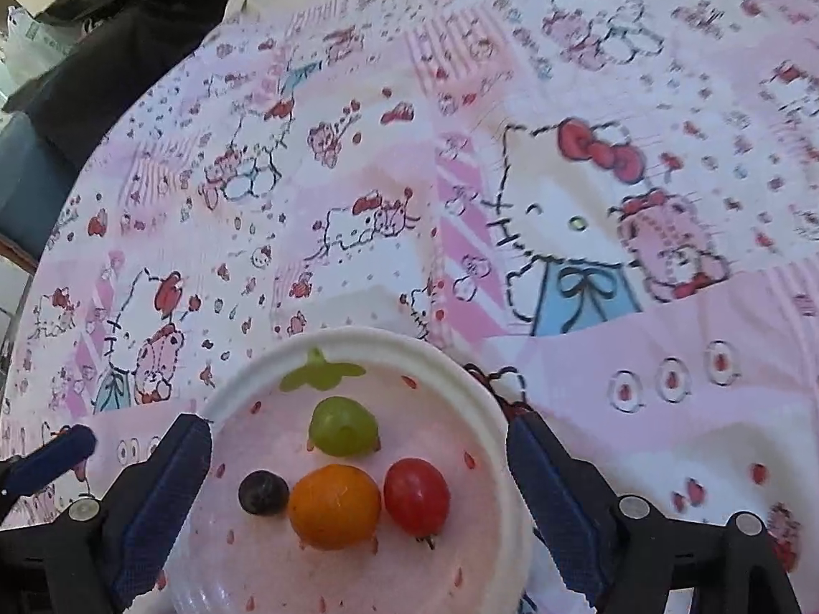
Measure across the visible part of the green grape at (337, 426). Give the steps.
Real size: about 3.3 cm
Opposite edges: (310, 422), (378, 433)
Apparent size = sqrt((378 - 310)^2 + (433 - 422)^2) = 69 px
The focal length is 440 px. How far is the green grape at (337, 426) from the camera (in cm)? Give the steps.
Distance from the camera = focal length * real size / apparent size = 440 * 3.3 / 69 = 21.0 cm
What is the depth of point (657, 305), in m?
0.157
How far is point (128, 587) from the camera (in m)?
0.059
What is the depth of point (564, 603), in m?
0.132
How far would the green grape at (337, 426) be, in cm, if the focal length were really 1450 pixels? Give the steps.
Distance from the camera = focal length * real size / apparent size = 1450 * 3.3 / 69 = 69.3 cm
